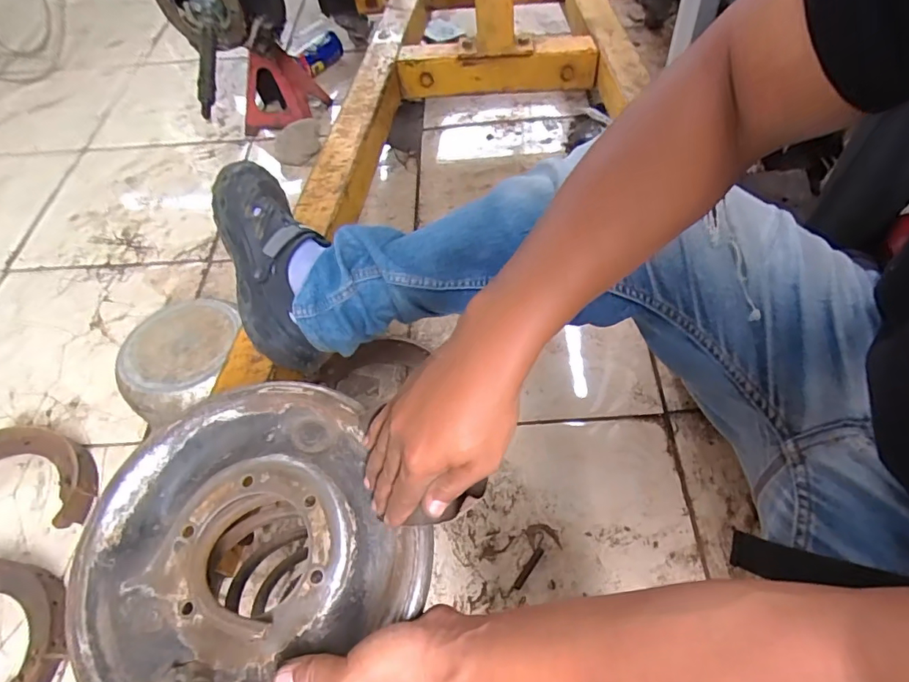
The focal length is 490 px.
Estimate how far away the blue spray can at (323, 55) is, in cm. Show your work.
Endpoints: (302, 64), (339, 38)
Actual span ≈ 12.0 cm
Span in pixels = √((339 - 302)² + (64 - 38)²) = 45 px
Distance = focal length × actual span / span in pixels = 490 × 12.0 / 45 = 130.7 cm
